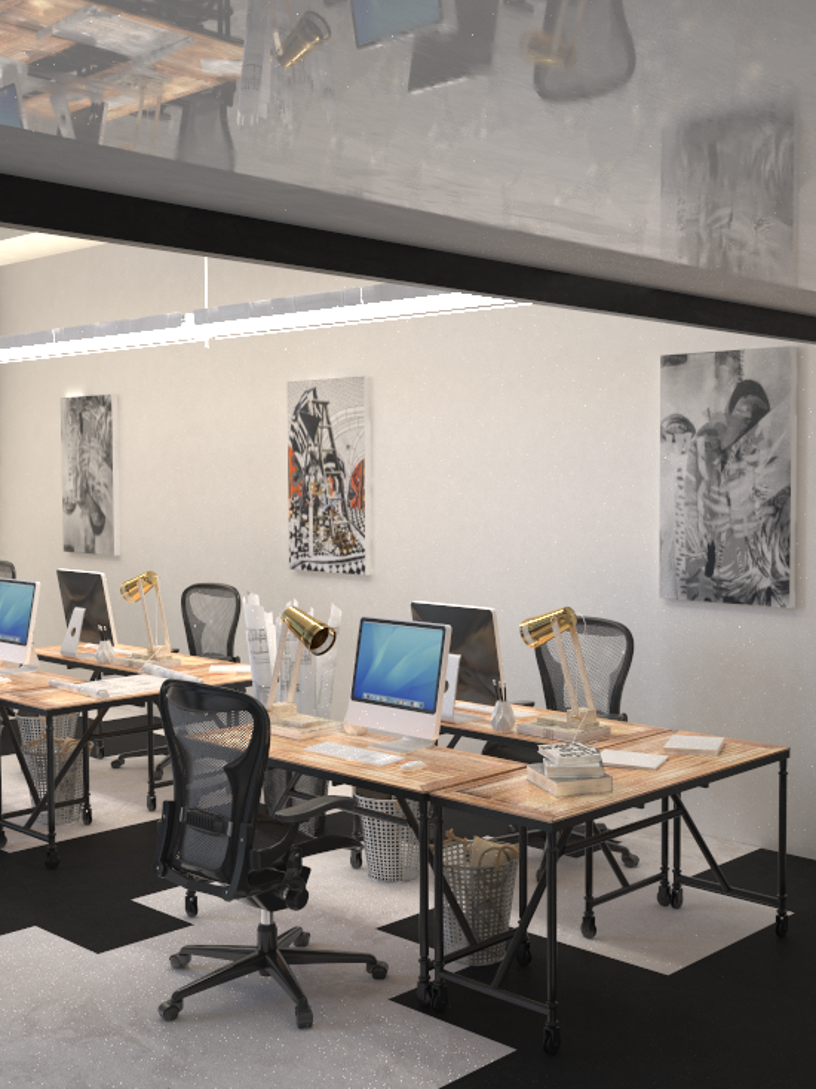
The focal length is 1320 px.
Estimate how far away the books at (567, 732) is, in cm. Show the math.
Edge pixels: (516, 726), (610, 734)
Actual size ≈ 37.5 cm
Apparent size = √((610 - 516)² + (734 - 726)²) = 94 px
Distance from the camera = focal length × actual size / apparent size = 1320 × 37.5 / 94 = 526.6 cm
